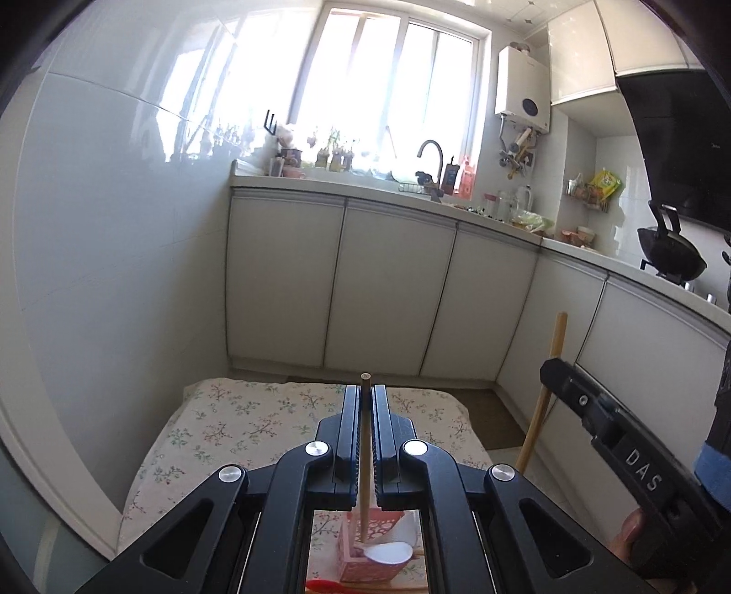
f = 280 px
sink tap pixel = (441, 161)
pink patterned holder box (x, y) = (366, 555)
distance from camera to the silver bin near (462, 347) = no silver bin visible
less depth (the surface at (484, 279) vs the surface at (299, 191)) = the surface at (299, 191)
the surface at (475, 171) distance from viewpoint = 1362 mm
